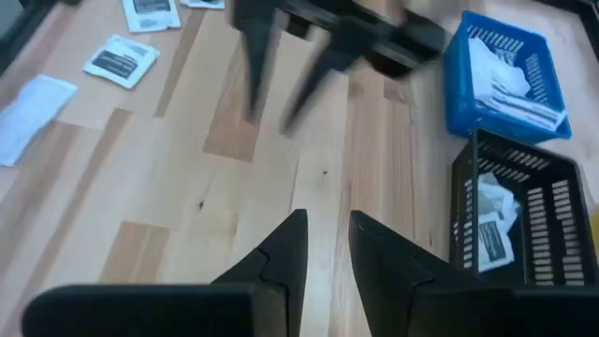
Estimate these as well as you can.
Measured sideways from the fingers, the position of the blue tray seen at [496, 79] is 21.1 cm right.
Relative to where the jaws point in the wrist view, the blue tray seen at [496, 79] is 3.2 cm up.
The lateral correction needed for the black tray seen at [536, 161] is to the right.
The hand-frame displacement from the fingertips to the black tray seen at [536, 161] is 22.3 cm right, 4.1 cm down and 18.7 cm forward.
